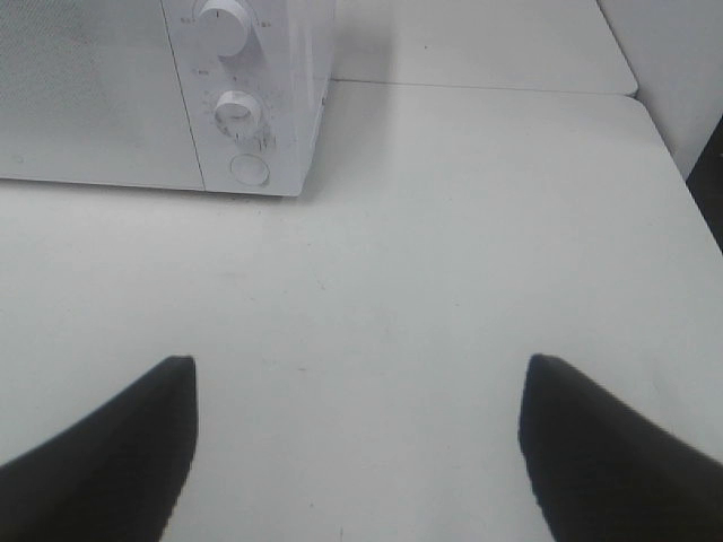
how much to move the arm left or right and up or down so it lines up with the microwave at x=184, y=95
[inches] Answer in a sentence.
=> That's 5.4 in to the left and 1.0 in up.
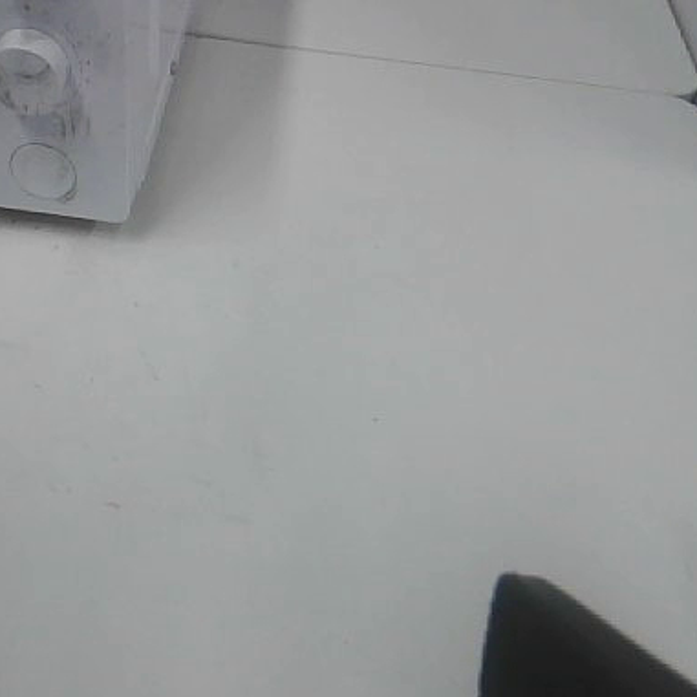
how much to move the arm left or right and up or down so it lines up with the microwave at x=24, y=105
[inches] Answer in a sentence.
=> That's 3.5 in to the left and 1.9 in up.
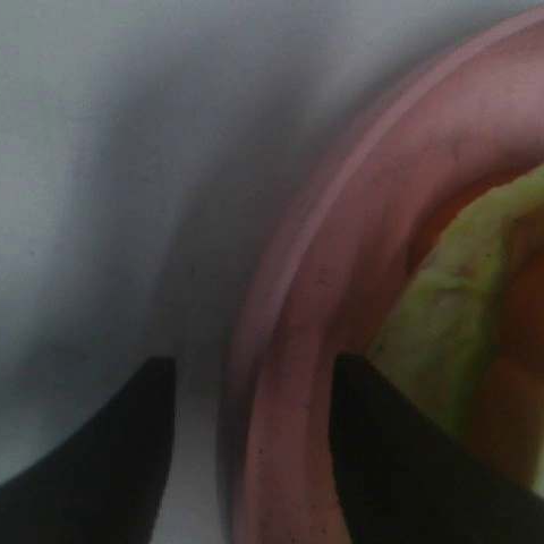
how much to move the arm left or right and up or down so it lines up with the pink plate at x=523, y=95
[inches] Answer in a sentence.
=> That's 2.9 in to the right and 2.2 in up.
